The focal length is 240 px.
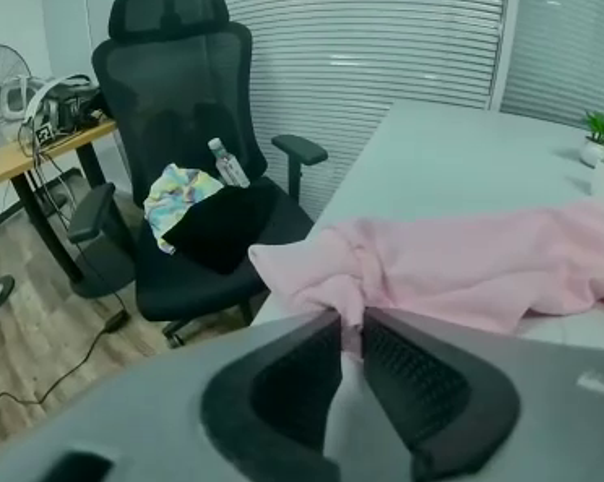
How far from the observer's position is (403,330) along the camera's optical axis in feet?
0.281

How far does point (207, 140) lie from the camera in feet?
2.538

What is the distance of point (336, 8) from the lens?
1.781ft

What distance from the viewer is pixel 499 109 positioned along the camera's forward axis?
523mm

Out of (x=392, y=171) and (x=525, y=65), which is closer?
(x=392, y=171)

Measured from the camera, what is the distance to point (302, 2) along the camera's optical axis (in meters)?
0.566

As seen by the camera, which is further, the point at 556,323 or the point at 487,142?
the point at 487,142

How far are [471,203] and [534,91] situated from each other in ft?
2.297

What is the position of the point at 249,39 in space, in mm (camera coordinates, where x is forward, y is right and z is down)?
(664, -208, -669)

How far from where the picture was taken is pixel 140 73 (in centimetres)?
59.2

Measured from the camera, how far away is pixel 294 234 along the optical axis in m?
0.669

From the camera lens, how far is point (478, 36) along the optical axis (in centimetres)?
42.6

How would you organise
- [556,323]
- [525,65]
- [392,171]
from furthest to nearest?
1. [525,65]
2. [392,171]
3. [556,323]

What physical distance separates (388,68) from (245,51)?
0.488 m

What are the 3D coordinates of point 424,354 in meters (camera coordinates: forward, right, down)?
(0.069, 0.036, 0.037)

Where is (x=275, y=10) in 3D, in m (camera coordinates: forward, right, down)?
(0.617, -0.126, -0.771)

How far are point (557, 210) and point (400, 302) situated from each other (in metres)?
0.183

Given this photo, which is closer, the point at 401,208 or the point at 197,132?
the point at 401,208

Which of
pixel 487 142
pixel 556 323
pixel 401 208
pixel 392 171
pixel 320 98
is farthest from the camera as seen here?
pixel 320 98

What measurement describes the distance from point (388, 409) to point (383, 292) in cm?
6.6

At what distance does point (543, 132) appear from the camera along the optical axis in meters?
0.354

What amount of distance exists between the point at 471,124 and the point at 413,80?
0.321 m

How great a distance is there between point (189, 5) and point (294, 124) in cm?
54.9
